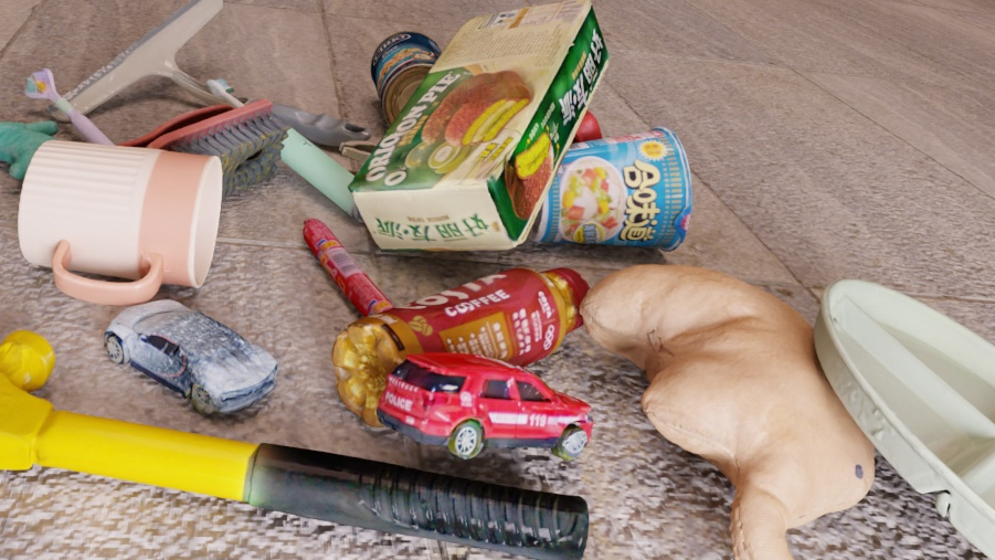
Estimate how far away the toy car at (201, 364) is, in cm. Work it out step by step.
Edges: (118, 313), (263, 399)
Real span parallel to the image plane ≈ 9.1 cm
Apparent span = √((263 - 118)² + (399 - 313)²) = 169 px
Focal length ≈ 1010 px
Distance = focal length · real span / apparent span = 1010 · 9.1 / 169 = 54.4 cm
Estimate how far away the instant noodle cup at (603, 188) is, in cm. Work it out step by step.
Edges: (539, 211), (692, 211)
Real span parallel to the image plane ≈ 11.6 cm
Apparent span = 692 - 539 = 153 px
Distance = focal length · real span / apparent span = 1010 · 11.6 / 153 = 76.6 cm
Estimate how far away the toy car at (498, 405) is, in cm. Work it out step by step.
Edges: (386, 379), (588, 441)
Real span parallel to the image plane ≈ 10.5 cm
Apparent span = √((588 - 386)² + (441 - 379)²) = 211 px
Distance = focal length · real span / apparent span = 1010 · 10.5 / 211 = 50.3 cm
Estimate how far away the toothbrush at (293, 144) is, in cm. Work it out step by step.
Edges: (206, 84), (355, 203)
Real span parallel to the image plane ≈ 15.4 cm
Apparent span = √((355 - 206)² + (203 - 84)²) = 191 px
Distance = focal length · real span / apparent span = 1010 · 15.4 / 191 = 81.4 cm
